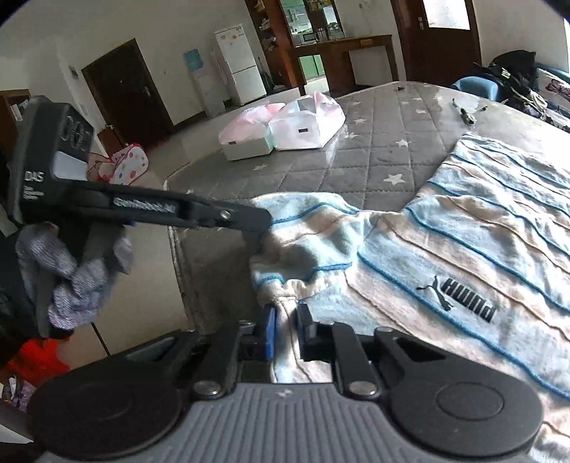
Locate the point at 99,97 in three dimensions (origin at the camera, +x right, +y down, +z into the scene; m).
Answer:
(-3.238, -2.619, 3.239)

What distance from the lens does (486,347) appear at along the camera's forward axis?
11.9 centimetres

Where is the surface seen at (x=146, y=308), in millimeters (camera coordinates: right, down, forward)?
(-739, 332, 1260)

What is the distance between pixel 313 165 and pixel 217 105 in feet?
15.303

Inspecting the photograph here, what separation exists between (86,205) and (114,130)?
498.1cm

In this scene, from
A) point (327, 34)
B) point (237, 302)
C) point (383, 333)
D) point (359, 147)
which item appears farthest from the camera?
point (327, 34)

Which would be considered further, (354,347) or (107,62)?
(107,62)

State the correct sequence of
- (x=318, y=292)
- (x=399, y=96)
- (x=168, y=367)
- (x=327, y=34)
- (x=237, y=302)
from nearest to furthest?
(x=168, y=367)
(x=318, y=292)
(x=237, y=302)
(x=399, y=96)
(x=327, y=34)

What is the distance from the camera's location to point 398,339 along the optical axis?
78 millimetres

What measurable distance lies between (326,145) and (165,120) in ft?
15.503

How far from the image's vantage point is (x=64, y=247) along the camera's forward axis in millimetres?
139

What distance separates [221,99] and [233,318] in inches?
190.93

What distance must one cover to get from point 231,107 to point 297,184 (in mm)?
4642

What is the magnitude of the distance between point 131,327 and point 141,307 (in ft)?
0.448

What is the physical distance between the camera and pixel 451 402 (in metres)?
0.044

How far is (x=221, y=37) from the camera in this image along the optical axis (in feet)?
10.486

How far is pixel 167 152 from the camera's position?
348.3 centimetres

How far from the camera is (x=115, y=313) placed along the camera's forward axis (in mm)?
1305

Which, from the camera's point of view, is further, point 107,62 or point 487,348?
point 107,62

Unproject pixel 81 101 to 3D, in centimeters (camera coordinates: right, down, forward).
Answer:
(-349.1, -248.7, 301.5)

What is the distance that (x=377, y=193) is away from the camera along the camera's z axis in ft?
0.860

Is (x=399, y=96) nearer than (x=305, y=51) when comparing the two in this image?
Yes

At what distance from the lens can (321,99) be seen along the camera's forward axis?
0.379m
